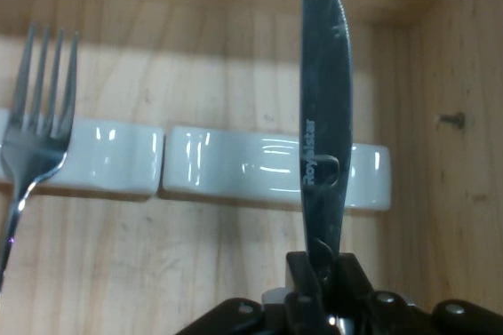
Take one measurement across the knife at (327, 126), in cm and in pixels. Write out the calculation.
Actual span ≈ 1.6 cm
Edge pixels: (300, 126), (351, 126)
Span in the image = 351 - 300 = 51 px
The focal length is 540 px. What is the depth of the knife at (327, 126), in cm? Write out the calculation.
Distance = focal length · actual span / span in the image = 540 · 1.6 / 51 = 16.9 cm
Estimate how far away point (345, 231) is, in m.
0.28
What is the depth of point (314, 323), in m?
0.12
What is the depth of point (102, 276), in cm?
25.1
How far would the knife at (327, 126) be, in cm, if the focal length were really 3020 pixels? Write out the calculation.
Distance = focal length · actual span / span in the image = 3020 · 1.6 / 51 = 94.7 cm
